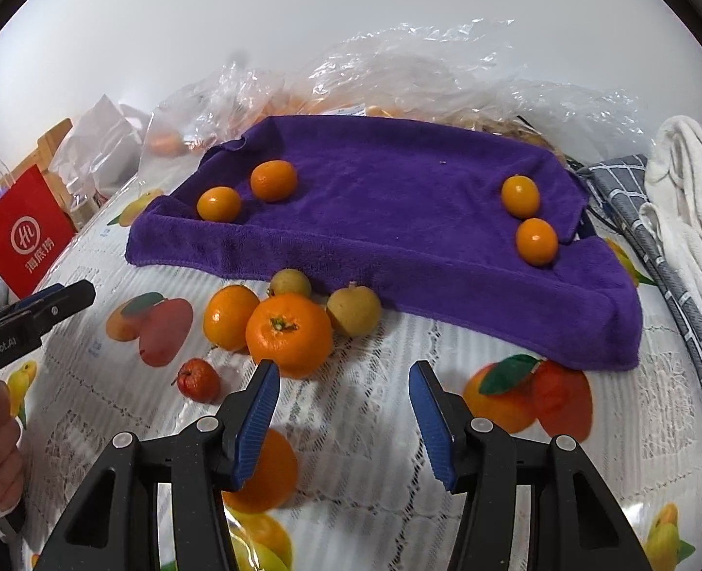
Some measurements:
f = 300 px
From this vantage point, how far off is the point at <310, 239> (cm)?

approximately 15.7 centimeters

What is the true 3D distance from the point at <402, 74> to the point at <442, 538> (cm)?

approximately 42.1 centimeters

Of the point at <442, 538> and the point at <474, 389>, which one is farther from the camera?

the point at <474, 389>

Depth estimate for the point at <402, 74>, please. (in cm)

approximately 29.7 centimeters

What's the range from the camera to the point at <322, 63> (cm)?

approximately 32.1 centimeters

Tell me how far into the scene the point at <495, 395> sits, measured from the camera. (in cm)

approximately 13.1 centimeters

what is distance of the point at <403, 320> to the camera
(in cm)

approximately 16.4 centimeters

